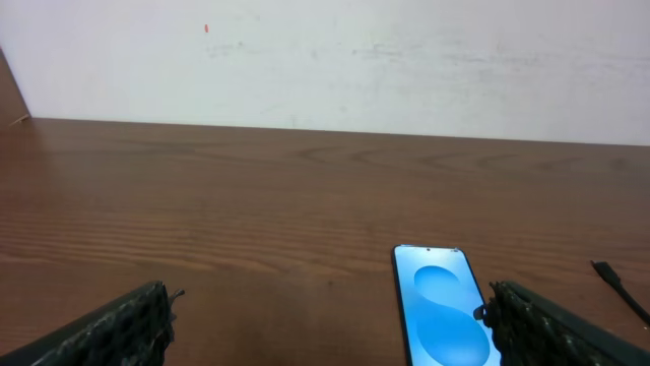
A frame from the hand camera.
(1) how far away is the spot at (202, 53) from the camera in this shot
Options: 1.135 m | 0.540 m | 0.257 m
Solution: 0.540 m
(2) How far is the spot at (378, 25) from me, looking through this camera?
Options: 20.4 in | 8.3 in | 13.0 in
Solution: 20.4 in
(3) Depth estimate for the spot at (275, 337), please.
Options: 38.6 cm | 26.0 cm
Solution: 26.0 cm
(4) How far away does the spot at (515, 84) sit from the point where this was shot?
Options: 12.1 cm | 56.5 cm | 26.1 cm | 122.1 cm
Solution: 56.5 cm
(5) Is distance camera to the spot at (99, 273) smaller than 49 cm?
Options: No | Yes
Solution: Yes
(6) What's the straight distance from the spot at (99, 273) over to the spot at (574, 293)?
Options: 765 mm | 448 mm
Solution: 448 mm
